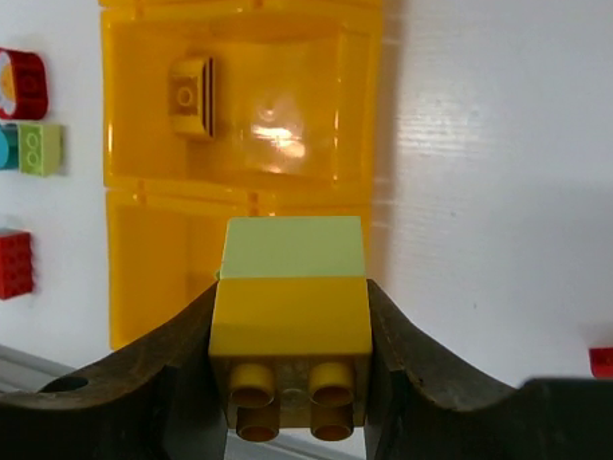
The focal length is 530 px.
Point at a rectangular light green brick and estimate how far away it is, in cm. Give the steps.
Location: (267, 247)
Opposite edges: (225, 248), (363, 245)
Apparent size = √((363 − 225)² + (248 − 245)²) = 138 px
Physical size ≈ 3.2 cm
Depth = focal length × physical size ÷ apparent size = 530 × 3.2 ÷ 138 = 12.3 cm
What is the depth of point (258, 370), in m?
0.102
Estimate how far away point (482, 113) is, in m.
0.329
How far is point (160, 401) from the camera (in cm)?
7.4
